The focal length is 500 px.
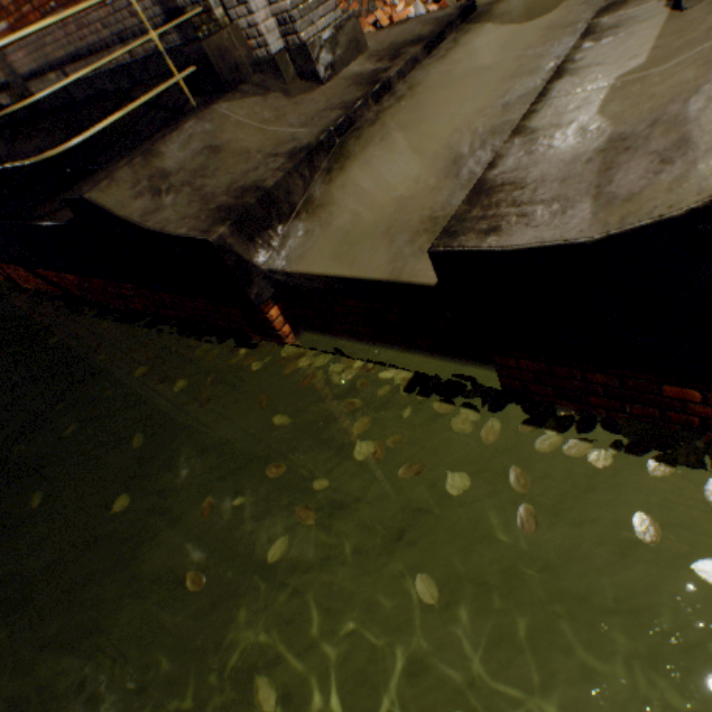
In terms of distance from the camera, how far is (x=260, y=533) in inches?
290

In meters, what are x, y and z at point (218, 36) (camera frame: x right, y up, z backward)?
(-1.25, 2.94, -4.42)

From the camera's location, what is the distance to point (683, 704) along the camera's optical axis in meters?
4.28

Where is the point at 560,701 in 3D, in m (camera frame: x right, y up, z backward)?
(1.90, -3.17, -4.79)

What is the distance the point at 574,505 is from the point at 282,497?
4645 millimetres

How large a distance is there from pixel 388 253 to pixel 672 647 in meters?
4.15

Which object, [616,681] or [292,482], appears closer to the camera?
[616,681]

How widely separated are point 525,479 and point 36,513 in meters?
10.4

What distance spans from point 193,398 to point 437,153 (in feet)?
17.0

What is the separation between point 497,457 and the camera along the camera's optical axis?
406 centimetres

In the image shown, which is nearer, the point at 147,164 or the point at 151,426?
the point at 147,164

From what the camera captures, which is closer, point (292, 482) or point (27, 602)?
point (292, 482)

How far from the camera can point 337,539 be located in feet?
21.8

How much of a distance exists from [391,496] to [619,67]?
4580 mm

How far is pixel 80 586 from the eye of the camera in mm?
8616

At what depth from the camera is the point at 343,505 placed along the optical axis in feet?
21.4

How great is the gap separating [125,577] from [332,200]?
7301 mm

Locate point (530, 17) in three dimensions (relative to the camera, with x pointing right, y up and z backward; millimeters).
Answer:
(1657, 3210, -4391)

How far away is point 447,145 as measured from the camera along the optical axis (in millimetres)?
3258

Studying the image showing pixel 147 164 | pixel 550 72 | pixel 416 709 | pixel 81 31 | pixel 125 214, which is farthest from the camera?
pixel 81 31

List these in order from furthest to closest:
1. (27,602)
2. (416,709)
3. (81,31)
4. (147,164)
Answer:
(27,602)
(81,31)
(416,709)
(147,164)

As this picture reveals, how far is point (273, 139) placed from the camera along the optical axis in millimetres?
4103

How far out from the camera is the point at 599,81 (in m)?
2.67
